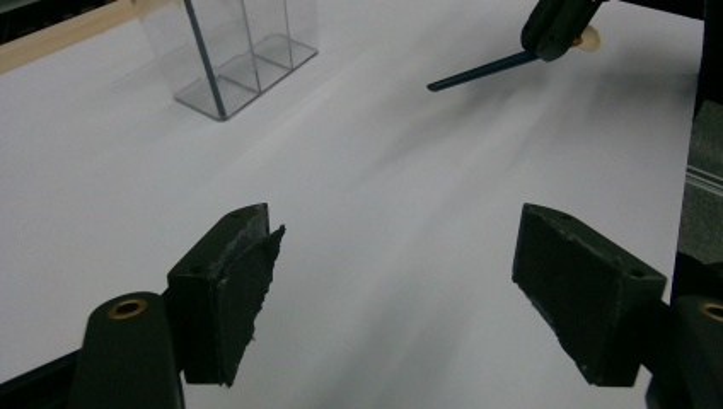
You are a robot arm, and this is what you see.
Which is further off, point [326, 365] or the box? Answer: I'd go with the box.
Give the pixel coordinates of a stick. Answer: [481, 70]
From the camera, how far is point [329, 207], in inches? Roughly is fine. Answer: Estimated at 9 inches.
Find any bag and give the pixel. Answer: The camera can't see the bag from here.
